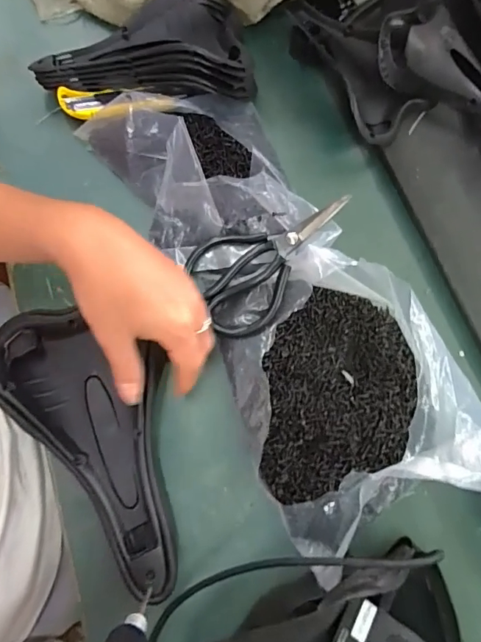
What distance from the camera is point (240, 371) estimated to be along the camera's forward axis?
1.487ft

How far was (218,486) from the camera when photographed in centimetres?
44.1

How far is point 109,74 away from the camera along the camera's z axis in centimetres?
49.2

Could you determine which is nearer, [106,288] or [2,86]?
[106,288]

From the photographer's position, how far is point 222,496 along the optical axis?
43.8 centimetres

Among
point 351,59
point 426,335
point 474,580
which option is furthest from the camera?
point 351,59

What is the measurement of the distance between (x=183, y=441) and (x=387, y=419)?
0.636 feet

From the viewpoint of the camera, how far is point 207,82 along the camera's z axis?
479 mm

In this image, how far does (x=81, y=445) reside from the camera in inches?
16.29

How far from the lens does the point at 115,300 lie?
33.5 cm

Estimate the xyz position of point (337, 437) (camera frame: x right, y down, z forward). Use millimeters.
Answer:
(89, 99, 436)

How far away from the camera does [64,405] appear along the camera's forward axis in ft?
1.379

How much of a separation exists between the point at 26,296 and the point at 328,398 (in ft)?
1.074

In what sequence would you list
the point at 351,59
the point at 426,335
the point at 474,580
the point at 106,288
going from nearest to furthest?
the point at 106,288, the point at 426,335, the point at 474,580, the point at 351,59

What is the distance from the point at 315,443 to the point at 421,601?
0.514ft

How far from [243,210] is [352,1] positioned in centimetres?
34.6

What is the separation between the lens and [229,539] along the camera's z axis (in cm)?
43.1

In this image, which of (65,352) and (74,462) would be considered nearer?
(74,462)

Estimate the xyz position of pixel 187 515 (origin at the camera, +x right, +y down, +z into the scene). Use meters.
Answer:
(-0.046, 0.165, 0.439)

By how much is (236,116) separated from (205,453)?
1.218 ft

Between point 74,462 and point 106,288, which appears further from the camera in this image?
point 74,462

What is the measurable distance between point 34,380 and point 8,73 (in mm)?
405

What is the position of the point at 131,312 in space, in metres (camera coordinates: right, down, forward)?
(-0.080, -0.011, 0.340)
